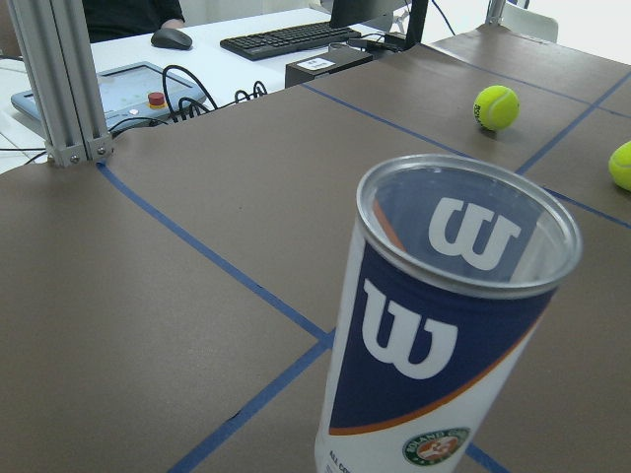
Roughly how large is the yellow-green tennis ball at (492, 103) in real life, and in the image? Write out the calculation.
True size ≈ 6.7 cm
Edge pixels: (480, 91), (511, 122)
Size in the image = √((511 − 480)² + (122 − 91)²) = 44 px
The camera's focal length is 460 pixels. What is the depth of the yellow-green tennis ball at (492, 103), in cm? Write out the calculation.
Distance = focal length × true size / size in the image = 460 × 6.7 / 44 = 70.0 cm
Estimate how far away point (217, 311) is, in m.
0.39
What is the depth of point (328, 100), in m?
0.77
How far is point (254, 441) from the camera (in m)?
0.30
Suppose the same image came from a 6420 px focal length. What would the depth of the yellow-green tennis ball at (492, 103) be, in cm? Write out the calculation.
Distance = focal length × true size / size in the image = 6420 × 6.7 / 44 = 977.6 cm
